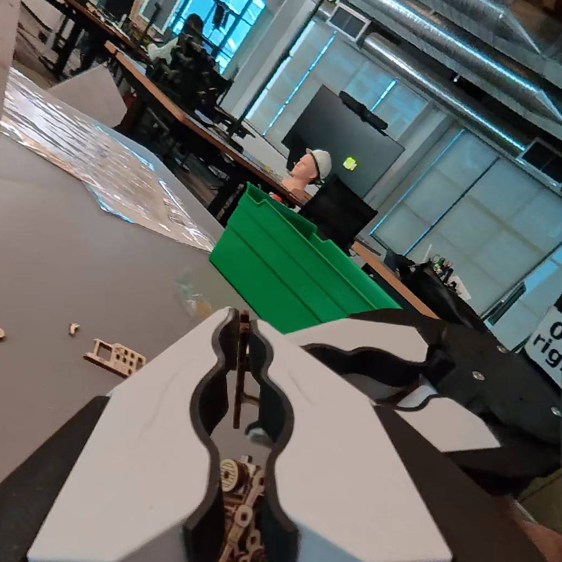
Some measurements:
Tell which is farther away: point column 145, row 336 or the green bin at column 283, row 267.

The green bin at column 283, row 267

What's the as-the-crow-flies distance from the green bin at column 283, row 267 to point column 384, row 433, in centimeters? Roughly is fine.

42 centimeters

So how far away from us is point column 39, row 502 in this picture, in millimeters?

65 millimeters

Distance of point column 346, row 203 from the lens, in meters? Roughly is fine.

3.31 meters

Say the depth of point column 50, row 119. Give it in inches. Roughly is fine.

23 inches

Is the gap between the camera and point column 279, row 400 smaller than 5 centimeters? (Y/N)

N

